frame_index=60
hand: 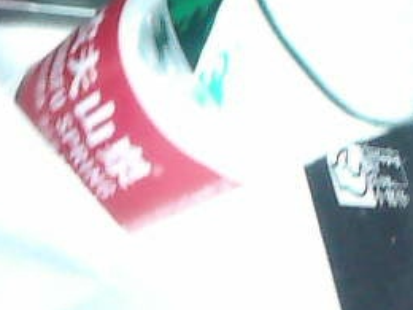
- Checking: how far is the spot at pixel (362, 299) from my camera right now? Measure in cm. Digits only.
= 36.1
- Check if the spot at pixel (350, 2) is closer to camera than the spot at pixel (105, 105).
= yep
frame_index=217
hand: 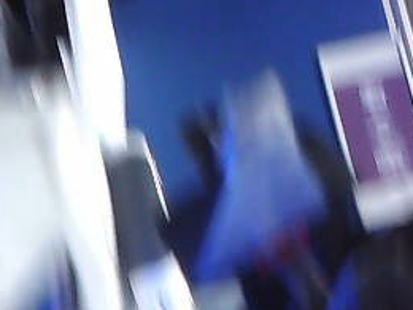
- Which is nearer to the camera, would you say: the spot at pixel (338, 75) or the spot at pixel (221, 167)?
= spot at pixel (221, 167)
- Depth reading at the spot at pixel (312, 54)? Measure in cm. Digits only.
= 79.3
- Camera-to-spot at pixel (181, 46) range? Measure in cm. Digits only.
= 79.2
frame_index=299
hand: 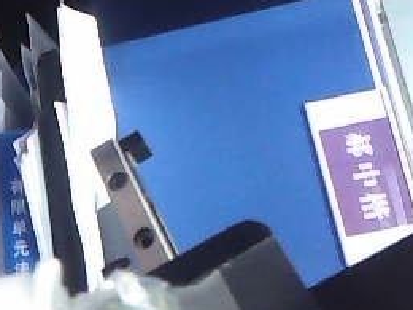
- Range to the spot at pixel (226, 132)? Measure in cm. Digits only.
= 81.6
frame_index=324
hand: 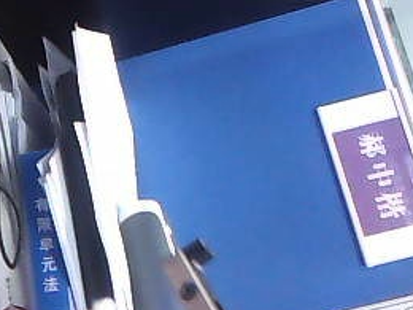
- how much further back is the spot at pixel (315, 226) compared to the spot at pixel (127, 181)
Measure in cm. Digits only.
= 12.8
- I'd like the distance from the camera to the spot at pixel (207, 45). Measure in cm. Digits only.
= 84.8
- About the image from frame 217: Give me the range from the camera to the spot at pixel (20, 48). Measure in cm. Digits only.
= 58.4
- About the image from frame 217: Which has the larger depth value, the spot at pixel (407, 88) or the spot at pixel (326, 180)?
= spot at pixel (407, 88)
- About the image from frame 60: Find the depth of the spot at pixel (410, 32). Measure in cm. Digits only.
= 13.8
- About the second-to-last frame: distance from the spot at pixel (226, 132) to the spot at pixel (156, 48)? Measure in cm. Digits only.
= 12.5
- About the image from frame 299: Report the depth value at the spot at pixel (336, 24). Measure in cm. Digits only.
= 82.9
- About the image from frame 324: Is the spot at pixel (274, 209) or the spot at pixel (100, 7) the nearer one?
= spot at pixel (100, 7)
